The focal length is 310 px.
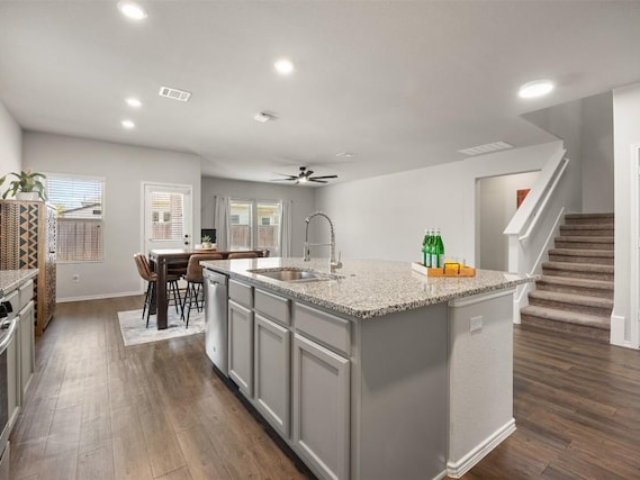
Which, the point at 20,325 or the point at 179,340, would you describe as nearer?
the point at 20,325

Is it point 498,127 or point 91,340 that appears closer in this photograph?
point 91,340

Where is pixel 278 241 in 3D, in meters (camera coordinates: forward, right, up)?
(9.45, -1.25, -0.03)

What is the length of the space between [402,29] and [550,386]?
9.32ft

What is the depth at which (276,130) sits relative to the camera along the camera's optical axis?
452 centimetres

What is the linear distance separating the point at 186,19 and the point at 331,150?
358 cm

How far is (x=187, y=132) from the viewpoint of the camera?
4.63m

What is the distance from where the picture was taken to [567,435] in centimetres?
179

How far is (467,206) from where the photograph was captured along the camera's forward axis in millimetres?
6089

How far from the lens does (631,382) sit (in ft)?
7.87

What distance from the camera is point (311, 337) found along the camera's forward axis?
143 centimetres

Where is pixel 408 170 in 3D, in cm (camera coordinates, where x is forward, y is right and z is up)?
(723, 204, 160)

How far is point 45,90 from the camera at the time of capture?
132 inches

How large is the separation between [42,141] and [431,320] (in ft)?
20.3

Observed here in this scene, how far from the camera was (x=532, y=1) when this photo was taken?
1983 mm

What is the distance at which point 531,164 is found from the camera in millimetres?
5209

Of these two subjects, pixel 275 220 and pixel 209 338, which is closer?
pixel 209 338

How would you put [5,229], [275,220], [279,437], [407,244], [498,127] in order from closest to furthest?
[279,437], [5,229], [498,127], [407,244], [275,220]

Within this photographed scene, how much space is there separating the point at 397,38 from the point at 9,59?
3.33 meters

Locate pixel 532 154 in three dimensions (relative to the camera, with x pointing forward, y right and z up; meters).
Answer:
(5.20, 3.51, 1.41)

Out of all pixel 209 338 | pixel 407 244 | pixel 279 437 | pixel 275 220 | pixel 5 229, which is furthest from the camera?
pixel 275 220

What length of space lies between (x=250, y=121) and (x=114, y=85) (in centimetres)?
152

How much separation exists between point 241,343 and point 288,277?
1.90 feet
